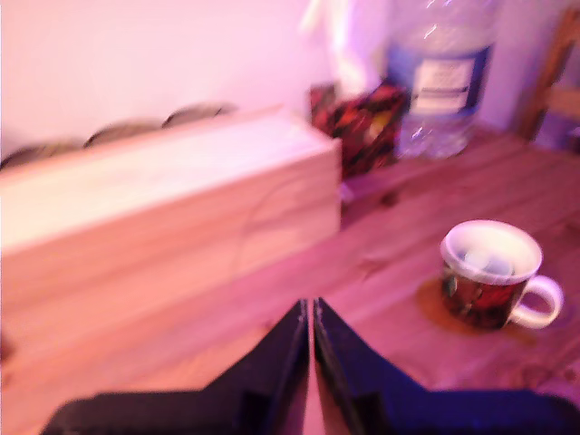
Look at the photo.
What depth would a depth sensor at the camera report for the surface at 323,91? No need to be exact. The range from the camera to the surface at 323,91 is 586 mm.
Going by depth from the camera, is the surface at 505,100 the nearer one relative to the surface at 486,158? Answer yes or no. No
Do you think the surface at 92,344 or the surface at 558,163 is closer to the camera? When the surface at 92,344 and the surface at 558,163 are compared by distance to the camera, the closer is the surface at 92,344.
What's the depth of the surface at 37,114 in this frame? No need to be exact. The surface at 37,114 appears at a camera distance of 505 mm.
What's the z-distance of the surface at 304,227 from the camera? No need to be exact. The photo places the surface at 304,227 at a depth of 494 mm.
